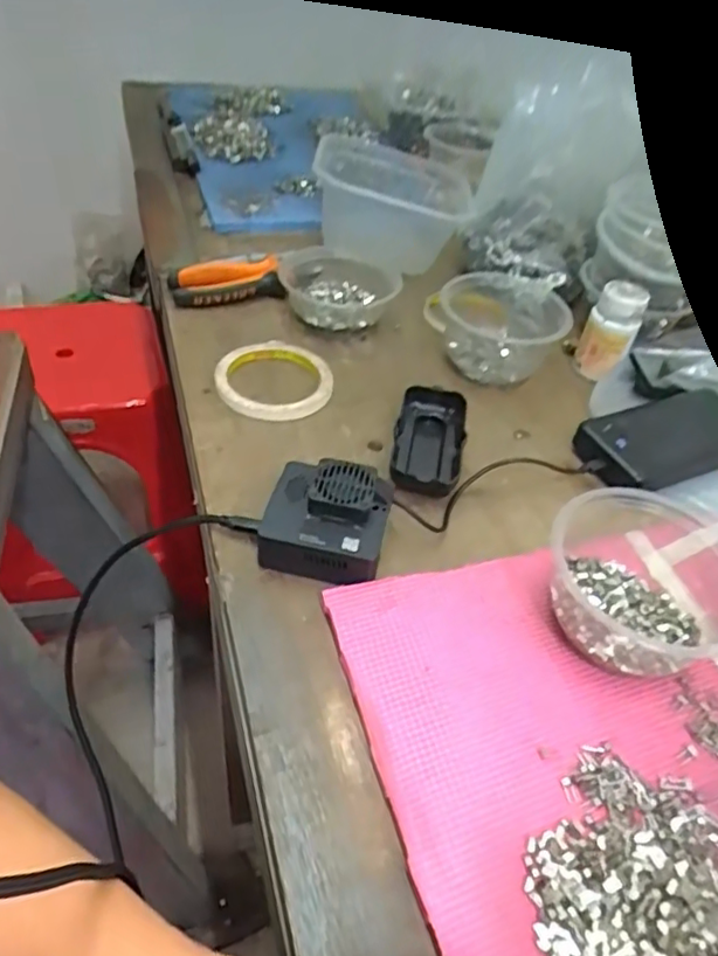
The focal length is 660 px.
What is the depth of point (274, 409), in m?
0.558
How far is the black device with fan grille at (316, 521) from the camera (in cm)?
43.3
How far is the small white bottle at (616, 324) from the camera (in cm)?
60.4
